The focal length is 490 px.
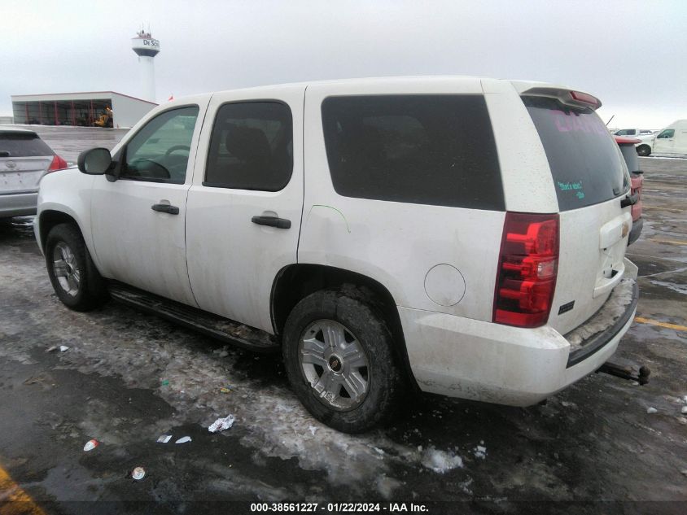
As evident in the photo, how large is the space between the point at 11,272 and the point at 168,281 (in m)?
3.42

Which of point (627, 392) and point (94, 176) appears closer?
point (627, 392)

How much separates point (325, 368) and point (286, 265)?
0.64 meters

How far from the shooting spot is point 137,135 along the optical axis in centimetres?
385

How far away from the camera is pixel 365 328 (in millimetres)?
2602

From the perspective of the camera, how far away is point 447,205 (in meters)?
2.32

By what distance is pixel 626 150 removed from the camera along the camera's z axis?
6190 mm

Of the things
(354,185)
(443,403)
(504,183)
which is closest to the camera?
(504,183)

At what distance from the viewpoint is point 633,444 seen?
9.43 ft

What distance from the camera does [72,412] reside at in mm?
3030

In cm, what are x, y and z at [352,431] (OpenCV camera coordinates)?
(5, 99, 279)

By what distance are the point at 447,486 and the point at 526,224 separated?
137cm

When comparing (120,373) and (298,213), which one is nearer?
(298,213)

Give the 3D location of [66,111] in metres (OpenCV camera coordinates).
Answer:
(-29.22, -15.36, 52.07)

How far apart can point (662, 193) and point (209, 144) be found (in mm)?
16195

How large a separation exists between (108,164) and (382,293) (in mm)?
2505

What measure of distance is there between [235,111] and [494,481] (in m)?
2.69

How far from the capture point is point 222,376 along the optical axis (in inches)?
138

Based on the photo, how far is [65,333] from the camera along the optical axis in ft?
13.7

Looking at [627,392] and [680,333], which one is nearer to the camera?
[627,392]

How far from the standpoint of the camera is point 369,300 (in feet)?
8.70

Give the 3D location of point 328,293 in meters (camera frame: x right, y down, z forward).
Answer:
(-0.08, 0.20, 2.76)

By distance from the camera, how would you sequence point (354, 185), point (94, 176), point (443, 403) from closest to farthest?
point (354, 185), point (443, 403), point (94, 176)
